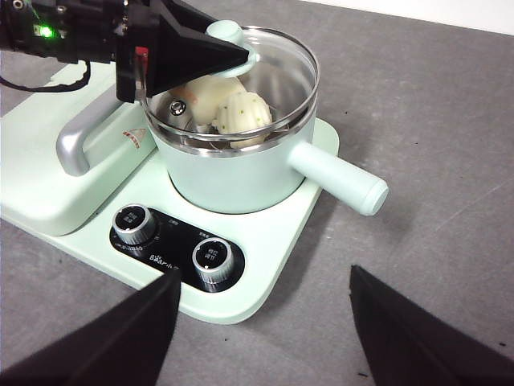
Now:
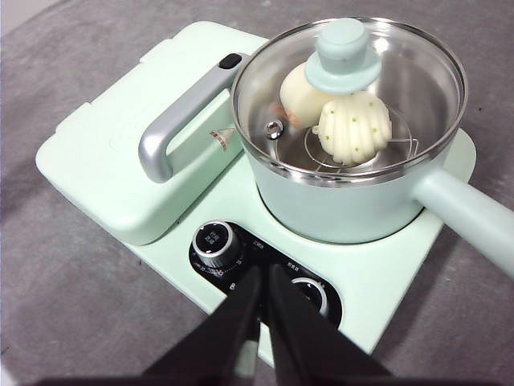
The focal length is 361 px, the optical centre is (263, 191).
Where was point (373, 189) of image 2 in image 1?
[258, 156]
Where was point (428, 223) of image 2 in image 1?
[308, 191]
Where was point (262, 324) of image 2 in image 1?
[182, 283]
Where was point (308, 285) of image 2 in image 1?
[216, 242]
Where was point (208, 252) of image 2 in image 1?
[127, 229]
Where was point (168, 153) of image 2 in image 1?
[84, 150]
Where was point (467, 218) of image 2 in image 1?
[324, 173]
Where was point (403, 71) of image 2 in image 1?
[277, 76]
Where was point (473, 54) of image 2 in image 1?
[339, 72]
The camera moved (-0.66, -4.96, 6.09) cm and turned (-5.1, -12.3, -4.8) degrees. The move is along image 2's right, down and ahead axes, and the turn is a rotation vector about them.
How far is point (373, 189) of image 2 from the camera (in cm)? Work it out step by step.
In image 1: (258, 156)
Lens distortion: small
With the camera's turn undone = (258, 156) rotated by (5.1, 12.3, 4.8) degrees = (341, 125)
Disparity in y = 125 - 189 = -64 px
Pixels from centre = 125 - 191 = -66 px
Depth = (focal length * move down - pixels from centre * move ahead) / disparity = (361 * (-4.96) - (-66) * 6.09) / (-64) = (-1790.56 - (-401.94)) / (-64) = -1388.62 / (-64) = 21.7 cm
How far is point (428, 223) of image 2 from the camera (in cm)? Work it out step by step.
In image 1: (308, 191)
Lens distortion: small
With the camera's turn undone = (308, 191) rotated by (5.1, 12.3, 4.8) degrees = (392, 165)
Disparity in y = 165 - 223 = -58 px
Pixels from centre = 165 - 191 = -26 px
Depth = (focal length * move down - pixels from centre * move ahead) / disparity = (361 * (-4.96) - (-26) * 6.09) / (-58) = (-1790.56 - (-158.34)) / (-58) = -1632.22 / (-58) = 28.1 cm
